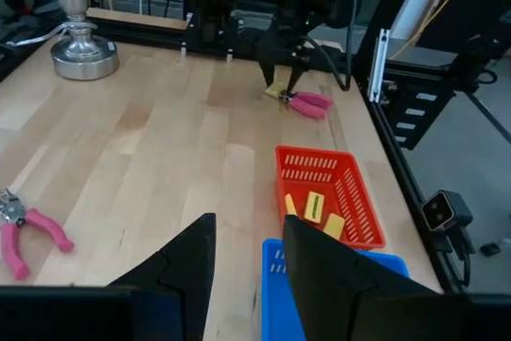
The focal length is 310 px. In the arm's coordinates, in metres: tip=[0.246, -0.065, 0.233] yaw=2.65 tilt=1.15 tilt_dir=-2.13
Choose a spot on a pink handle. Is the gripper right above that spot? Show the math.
Pink handle: pixel (37, 219)
Where the gripper would land: below the image
Offset right in the image ≈ -0.199 m
Offset up in the image ≈ 0.157 m
Image right, in the arm's axes = (cos(yaw), sin(yaw)) = (cos(2.65), sin(2.65)) = (-0.882, 0.472)
Image up, in the arm's axes = (-sin(yaw), cos(yaw)) = (-0.472, -0.882)
Move = offset right × image right + offset up × image up = -0.199 × (-0.882, 0.472) + 0.157 × (-0.472, -0.882) = (0.101, -0.232) m
Goal = tip + move = (0.246, -0.065) + (0.101, -0.232) = (0.347, -0.297) m
Length of the move = √(0.101² + (-0.232)²) = 0.253 m
Lined up (within 0.02 m)? 0.253 ≥ 0.02, so no
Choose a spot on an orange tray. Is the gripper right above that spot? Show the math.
Orange tray: pixel (318, 170)
Where the gripper would land: below the image
Offset right in the image ≈ 0.168 m
Offset up in the image ≈ 0.266 m
Image right, in the arm's axes = (cos(yaw), sin(yaw)) = (cos(2.65), sin(2.65)) = (-0.882, 0.472)
Image up, in the arm's axes = (-sin(yaw), cos(yaw)) = (-0.472, -0.882)
Move = offset right × image right + offset up × image up = 0.168 × (-0.882, 0.472) + 0.266 × (-0.472, -0.882) = (-0.274, -0.155) m
Goal = tip + move = (0.246, -0.065) + (-0.274, -0.155) = (-0.028, -0.220) m
Length of the move = √((-0.274)² + (-0.155)²) = 0.315 m
Lined up (within 0.02 m)? 0.315 ≥ 0.02, so no
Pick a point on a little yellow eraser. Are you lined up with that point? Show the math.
Little yellow eraser: pixel (289, 204)
Where the gripper would land: below the image
Offset right in the image ≈ 0.113 m
Offset up in the image ≈ 0.199 m
Image right, in the arm's axes = (cos(yaw), sin(yaw)) = (cos(2.65), sin(2.65)) = (-0.882, 0.472)
Image up, in the arm's axes = (-sin(yaw), cos(yaw)) = (-0.472, -0.882)
Move = offset right × image right + offset up × image up = 0.113 × (-0.882, 0.472) + 0.199 × (-0.472, -0.882) = (-0.194, -0.122) m
Goal = tip + move = (0.246, -0.065) + (-0.194, -0.122) = (0.052, -0.187) m
Length of the move = √((-0.194)² + (-0.122)²) = 0.229 m
Lined up (within 0.02 m)? 0.229 ≥ 0.02, so no
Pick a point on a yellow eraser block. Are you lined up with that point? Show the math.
Yellow eraser block: pixel (314, 206)
Where the gripper would land: below the image
Offset right in the image ≈ 0.150 m
Offset up in the image ≈ 0.201 m
Image right, in the arm's axes = (cos(yaw), sin(yaw)) = (cos(2.65), sin(2.65)) = (-0.882, 0.472)
Image up, in the arm's axes = (-sin(yaw), cos(yaw)) = (-0.472, -0.882)
Move = offset right × image right + offset up × image up = 0.150 × (-0.882, 0.472) + 0.201 × (-0.472, -0.882) = (-0.227, -0.106) m
Goal = tip + move = (0.246, -0.065) + (-0.227, -0.106) = (0.019, -0.171) m
Length of the move = √((-0.227)² + (-0.106)²) = 0.251 m
Lined up (within 0.02 m)? 0.251 ≥ 0.02, so no
